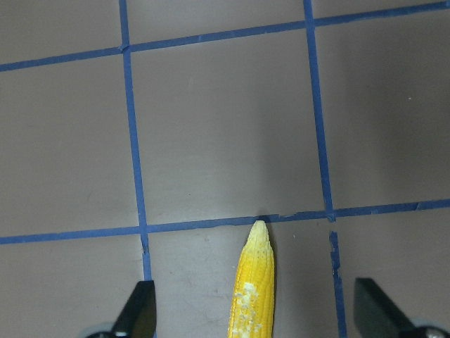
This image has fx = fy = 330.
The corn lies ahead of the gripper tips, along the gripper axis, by 19.7 centimetres.
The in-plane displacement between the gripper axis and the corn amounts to 1.8 centimetres to the right and 10.9 centimetres down.
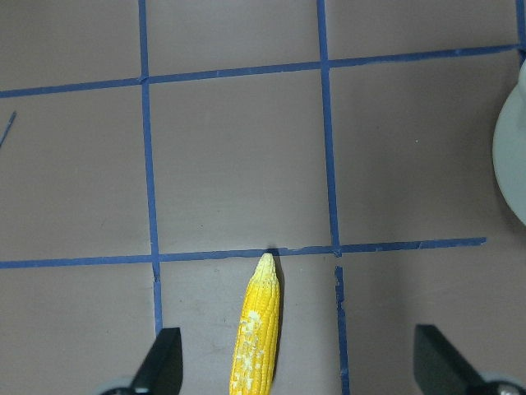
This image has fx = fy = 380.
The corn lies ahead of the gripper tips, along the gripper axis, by 27.9 centimetres.
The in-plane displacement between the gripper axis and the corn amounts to 2.3 centimetres to the left and 14.3 centimetres down.
